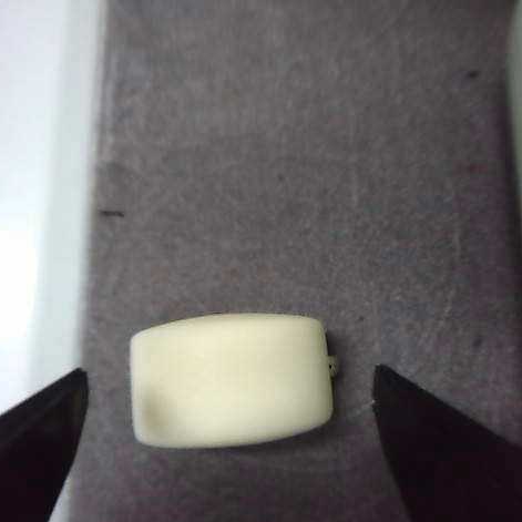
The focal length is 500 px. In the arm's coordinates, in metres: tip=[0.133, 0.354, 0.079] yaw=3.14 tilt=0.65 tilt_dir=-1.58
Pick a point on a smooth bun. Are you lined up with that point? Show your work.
Smooth bun: pixel (231, 378)
Going straight down, the gripper lands at: (233, 386)
Error right in the image ≈ -0.001 m
Error up in the image ≈ 0.002 m
Image right, in the arm's axes = (cos(yaw), sin(yaw)) = (cos(3.14), sin(3.14)) = (-1.000, 0.002)
Image up, in the arm's axes = (-sin(yaw), cos(yaw)) = (-0.002, -1.000)
Move = error right × image right + error up × image up = -0.001 × (-1.000, 0.002) + 0.002 × (-0.002, -1.000) = (0.001, -0.002) m
Target = tip + move = (0.133, 0.354) + (0.001, -0.002) = (0.134, 0.352) m
Distance to move = √(0.001² + (-0.002)²) = 0.002 m
Lined up (within 0.02 m)? 0.002 < 0.02, so yes
